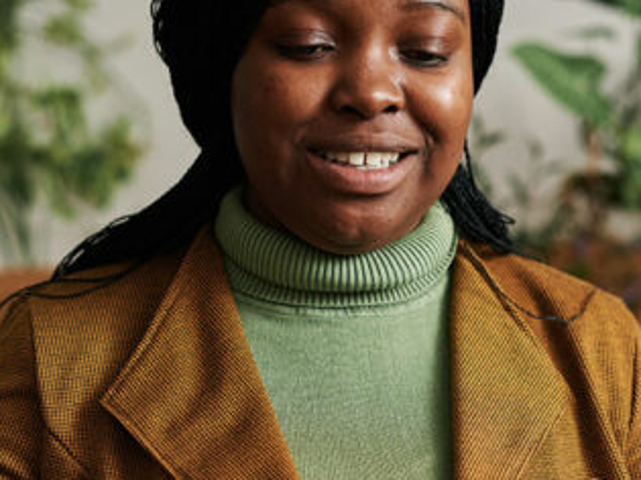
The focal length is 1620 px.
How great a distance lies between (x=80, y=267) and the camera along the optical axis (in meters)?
1.38

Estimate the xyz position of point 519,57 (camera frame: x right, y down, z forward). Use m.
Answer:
(0.31, -0.28, 2.48)

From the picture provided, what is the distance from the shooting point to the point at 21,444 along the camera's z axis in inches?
48.3

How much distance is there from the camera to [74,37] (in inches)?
125

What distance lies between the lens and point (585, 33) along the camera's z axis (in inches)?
107

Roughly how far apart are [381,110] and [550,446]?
29cm

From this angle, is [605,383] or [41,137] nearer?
[605,383]

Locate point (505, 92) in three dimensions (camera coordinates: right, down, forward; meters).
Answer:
(0.33, -0.26, 2.90)

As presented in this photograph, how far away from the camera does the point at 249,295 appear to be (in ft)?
4.37

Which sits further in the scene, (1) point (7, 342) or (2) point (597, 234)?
(2) point (597, 234)

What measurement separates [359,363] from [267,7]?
0.96 ft

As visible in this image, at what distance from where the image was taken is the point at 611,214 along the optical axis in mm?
2741

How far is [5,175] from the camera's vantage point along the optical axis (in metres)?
3.17

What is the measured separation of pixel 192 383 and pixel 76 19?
6.75ft

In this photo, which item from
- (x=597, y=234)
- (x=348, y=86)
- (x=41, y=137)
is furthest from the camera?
(x=41, y=137)

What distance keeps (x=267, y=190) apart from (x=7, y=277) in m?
1.70

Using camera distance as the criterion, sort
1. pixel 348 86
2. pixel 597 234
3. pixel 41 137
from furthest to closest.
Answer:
pixel 41 137 > pixel 597 234 > pixel 348 86

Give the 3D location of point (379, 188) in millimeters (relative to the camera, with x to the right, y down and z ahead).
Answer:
(45, -40, 1241)

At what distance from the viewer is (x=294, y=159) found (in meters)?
1.24

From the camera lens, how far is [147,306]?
1321 millimetres

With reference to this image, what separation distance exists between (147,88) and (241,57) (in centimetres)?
192

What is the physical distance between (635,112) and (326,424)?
1.66 metres

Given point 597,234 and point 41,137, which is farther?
point 41,137
